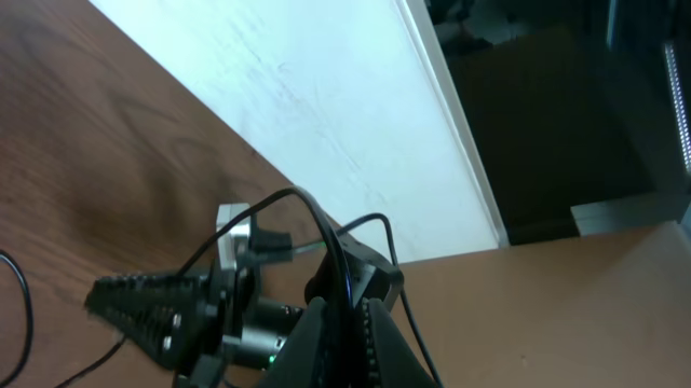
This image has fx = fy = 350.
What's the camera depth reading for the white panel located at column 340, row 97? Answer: About 579 mm.
